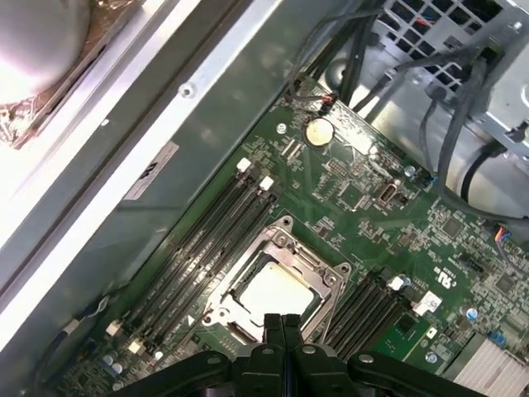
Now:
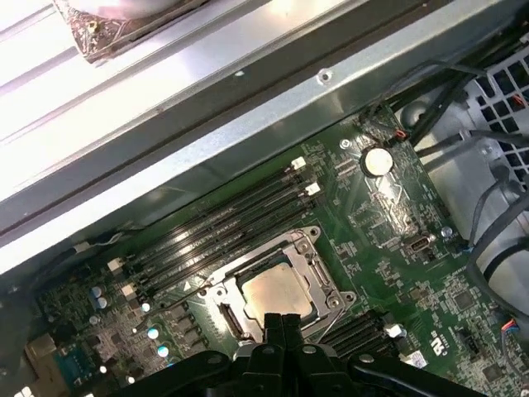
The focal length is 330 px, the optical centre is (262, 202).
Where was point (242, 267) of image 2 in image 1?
[233, 281]
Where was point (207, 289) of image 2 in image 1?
[210, 315]
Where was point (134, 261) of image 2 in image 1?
[131, 317]
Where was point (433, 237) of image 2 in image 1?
[398, 181]
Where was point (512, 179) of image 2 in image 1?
[451, 96]
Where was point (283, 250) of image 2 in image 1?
[264, 250]
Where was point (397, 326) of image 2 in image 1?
[397, 278]
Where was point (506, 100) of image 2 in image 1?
[412, 27]
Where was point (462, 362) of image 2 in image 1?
[473, 285]
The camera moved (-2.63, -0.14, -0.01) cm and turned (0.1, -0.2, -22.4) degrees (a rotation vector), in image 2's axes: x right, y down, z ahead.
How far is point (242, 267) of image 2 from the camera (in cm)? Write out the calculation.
Same point in image 1: (233, 281)
Lens distortion: small
With the camera's turn undone = (233, 281) rotated by (-0.1, 0.2, 22.4) degrees = (206, 265)
Parallax in x = 206 - 242 = -36 px
Pixels from centre = 206 - 262 = -56 px
Depth = (focal length * move right - pixels from centre * move ahead) / parallax = (330 * (-2.63) - (-56) * (-0.01)) / (-36) = (-867.9 - 0.56) / (-36) = -868.46 / (-36) = 24.1 cm
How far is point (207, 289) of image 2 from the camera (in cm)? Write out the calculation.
Same point in image 1: (210, 315)
Lens distortion: small
With the camera's turn undone = (210, 315) rotated by (-0.1, 0.2, 22.4) degrees = (172, 287)
Parallax in x = 172 - 207 = -35 px
Pixels from centre = 172 - 262 = -90 px
Depth = (focal length * move right - pixels from centre * move ahead) / parallax = (330 * (-2.63) - (-90) * (-0.01)) / (-35) = (-867.9 - 0.9) / (-35) = -868.8 / (-35) = 24.8 cm
